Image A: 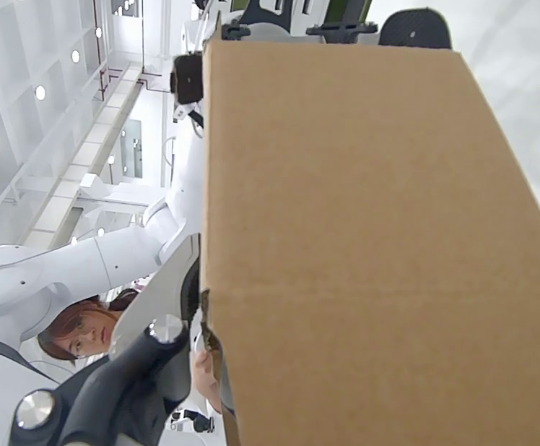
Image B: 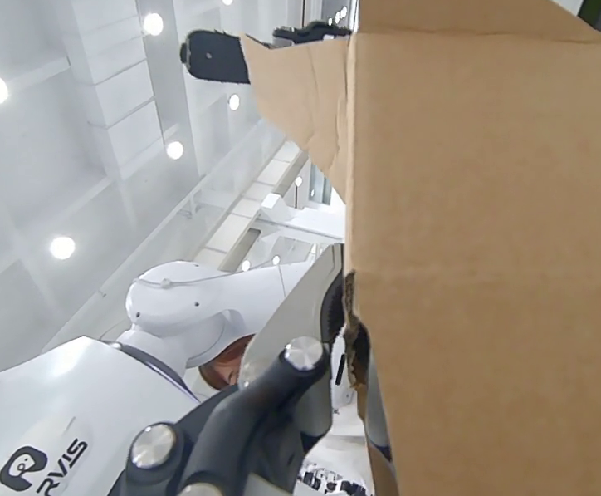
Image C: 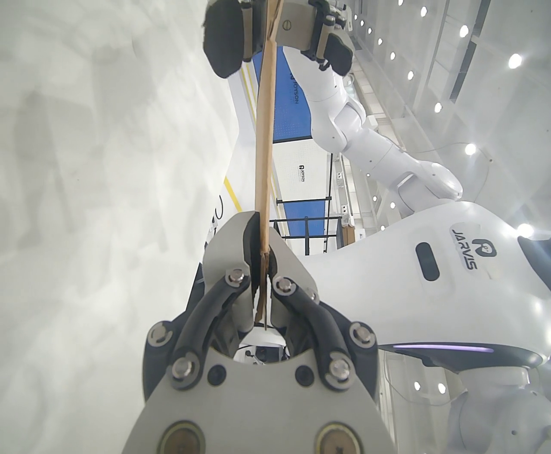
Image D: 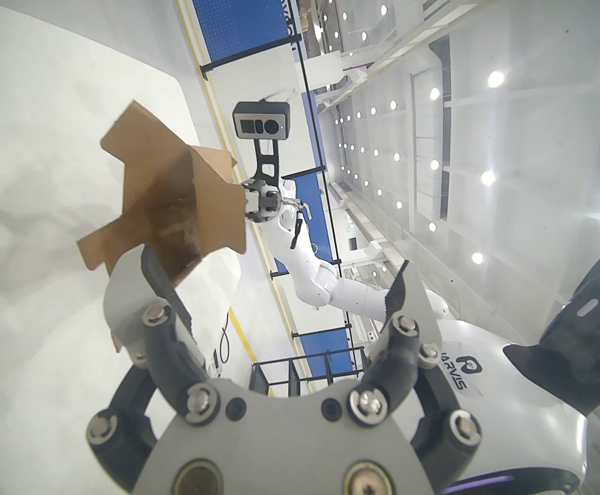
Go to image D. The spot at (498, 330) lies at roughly 388.5 cm from the camera.
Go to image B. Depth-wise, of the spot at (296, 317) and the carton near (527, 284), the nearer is the carton near (527, 284).
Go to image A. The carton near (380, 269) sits 7.2 cm from the camera.
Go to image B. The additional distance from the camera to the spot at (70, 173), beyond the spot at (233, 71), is 431.2 cm.
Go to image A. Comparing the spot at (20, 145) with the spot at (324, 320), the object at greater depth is the spot at (20, 145).
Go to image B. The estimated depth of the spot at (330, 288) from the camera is 10.4 cm.
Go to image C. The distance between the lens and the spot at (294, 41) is 19.6 cm.
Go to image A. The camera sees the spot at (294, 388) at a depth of 5.9 cm.
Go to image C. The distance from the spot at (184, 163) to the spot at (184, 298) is 23.1 cm.
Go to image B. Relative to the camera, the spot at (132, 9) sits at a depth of 440.3 cm.
